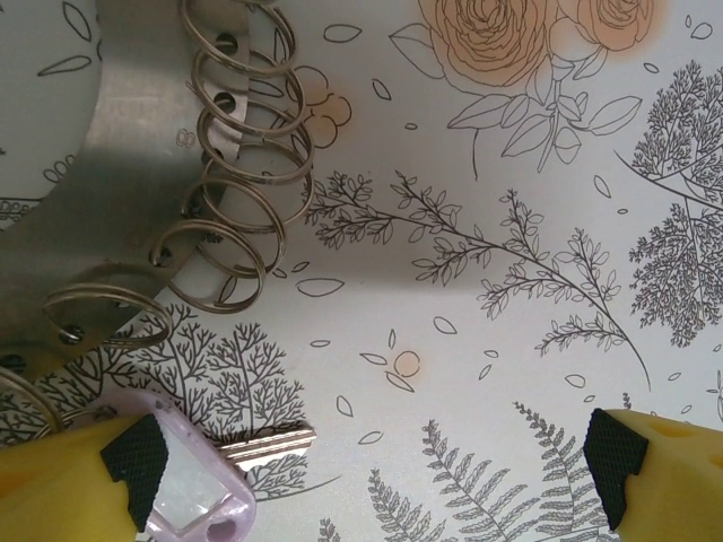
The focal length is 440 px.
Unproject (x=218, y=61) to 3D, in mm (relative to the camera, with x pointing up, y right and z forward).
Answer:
(43, -30, 89)

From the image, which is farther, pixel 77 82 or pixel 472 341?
pixel 472 341

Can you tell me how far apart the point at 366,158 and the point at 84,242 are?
63mm

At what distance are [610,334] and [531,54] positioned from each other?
0.087m

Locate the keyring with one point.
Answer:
(233, 192)

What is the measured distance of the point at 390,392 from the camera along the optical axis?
0.381ft

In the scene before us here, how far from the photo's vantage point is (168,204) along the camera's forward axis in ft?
0.302

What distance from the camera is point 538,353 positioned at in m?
0.130

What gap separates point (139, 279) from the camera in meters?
0.092

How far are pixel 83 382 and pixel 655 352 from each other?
166 millimetres

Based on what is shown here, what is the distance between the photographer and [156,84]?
0.291 feet

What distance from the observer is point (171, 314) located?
0.096m

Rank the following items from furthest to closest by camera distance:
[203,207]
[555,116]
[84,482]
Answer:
1. [555,116]
2. [203,207]
3. [84,482]

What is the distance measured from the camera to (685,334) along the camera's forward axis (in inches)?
5.89

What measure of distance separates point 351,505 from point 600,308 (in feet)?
0.308

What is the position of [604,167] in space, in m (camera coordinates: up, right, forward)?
(0.031, 0.070, 0.128)

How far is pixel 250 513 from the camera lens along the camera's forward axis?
108mm

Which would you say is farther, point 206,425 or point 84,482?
point 206,425
